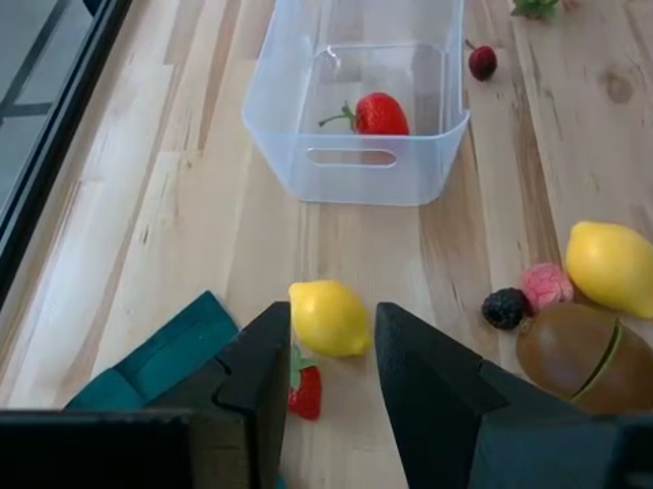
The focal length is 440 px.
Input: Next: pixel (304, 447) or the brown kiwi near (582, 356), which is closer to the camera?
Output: the brown kiwi near (582, 356)
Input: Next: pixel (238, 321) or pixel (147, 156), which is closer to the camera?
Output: pixel (238, 321)
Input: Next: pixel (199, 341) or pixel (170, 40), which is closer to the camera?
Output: pixel (199, 341)
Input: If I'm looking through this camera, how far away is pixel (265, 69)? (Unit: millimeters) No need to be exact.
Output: roughly 323 millimeters
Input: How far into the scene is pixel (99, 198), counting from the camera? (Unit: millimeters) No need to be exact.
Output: roughly 368 millimeters
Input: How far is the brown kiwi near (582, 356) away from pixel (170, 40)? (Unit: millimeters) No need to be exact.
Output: roughly 465 millimeters
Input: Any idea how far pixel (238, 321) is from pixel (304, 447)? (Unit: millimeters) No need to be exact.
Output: roughly 92 millimeters
